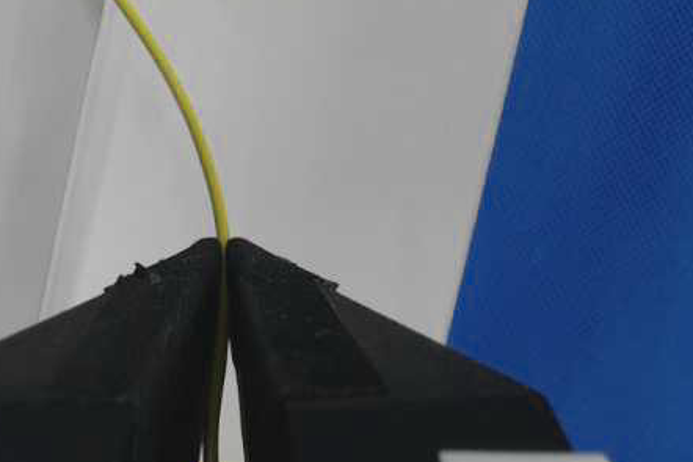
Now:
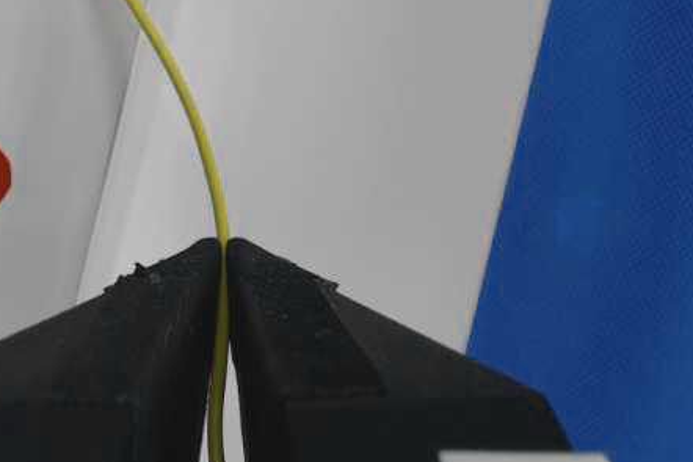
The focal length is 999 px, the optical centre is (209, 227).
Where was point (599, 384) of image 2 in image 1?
[633, 131]
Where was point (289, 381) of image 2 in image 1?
on the gripper
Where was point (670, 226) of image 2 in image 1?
out of view
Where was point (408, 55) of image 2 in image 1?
out of view
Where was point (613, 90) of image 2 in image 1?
out of view
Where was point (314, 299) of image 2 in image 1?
on the gripper
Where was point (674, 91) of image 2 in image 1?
out of view
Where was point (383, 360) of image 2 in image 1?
on the gripper
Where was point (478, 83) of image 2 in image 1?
out of view
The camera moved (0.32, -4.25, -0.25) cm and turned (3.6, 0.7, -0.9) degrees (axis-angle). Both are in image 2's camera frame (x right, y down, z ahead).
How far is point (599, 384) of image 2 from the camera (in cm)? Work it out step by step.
In image 1: (633, 131)
Lens distortion: small
Corrected for the turn = (633, 131) rotated by (-3.6, -0.7, 0.9) degrees = (618, 201)
Disparity in y = 201 - 384 = -183 px
Pixels from centre = 201 - 227 = -26 px
Depth = (focal length * move down - pixels from centre * move ahead) / disparity = (999 * (-4.25) - (-26) * (-0.25)) / (-183) = (-4245.75 - 6.5) / (-183) = -4252.25 / (-183) = 23.2 cm
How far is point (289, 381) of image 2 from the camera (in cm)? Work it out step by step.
In image 1: it moves with the camera, so can't triangulate
Depth by eye: about 9.9 cm
